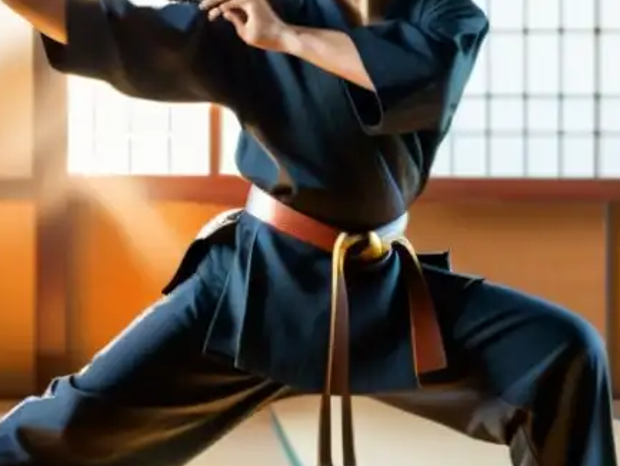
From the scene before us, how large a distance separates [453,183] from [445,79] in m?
2.83

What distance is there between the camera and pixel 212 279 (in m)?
2.63

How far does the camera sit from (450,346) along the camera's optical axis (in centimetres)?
264

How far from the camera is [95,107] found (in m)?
5.36

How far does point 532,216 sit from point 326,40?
299 cm

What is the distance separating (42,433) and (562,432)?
915 mm

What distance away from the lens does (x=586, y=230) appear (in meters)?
5.32

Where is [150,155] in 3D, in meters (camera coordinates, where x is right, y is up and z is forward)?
(-0.58, 0.28, 5.40)

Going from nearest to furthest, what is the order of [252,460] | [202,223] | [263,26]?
[263,26] → [252,460] → [202,223]

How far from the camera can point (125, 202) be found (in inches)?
206

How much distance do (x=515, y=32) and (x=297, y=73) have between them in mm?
2991

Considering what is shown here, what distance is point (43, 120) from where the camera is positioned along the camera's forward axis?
17.0ft

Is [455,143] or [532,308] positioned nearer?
[532,308]

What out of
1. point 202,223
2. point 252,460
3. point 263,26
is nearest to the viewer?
point 263,26

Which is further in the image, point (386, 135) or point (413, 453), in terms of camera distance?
point (413, 453)

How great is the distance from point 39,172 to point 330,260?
2.75m

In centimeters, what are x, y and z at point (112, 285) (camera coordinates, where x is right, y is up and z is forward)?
(-70, -19, 527)

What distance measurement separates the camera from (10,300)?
17.1ft

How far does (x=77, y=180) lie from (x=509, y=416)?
2.87m

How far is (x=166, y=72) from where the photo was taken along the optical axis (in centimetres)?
250

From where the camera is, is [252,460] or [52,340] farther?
[52,340]

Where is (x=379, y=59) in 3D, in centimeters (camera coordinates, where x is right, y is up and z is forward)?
(11, 29, 244)

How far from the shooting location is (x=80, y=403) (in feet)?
8.25
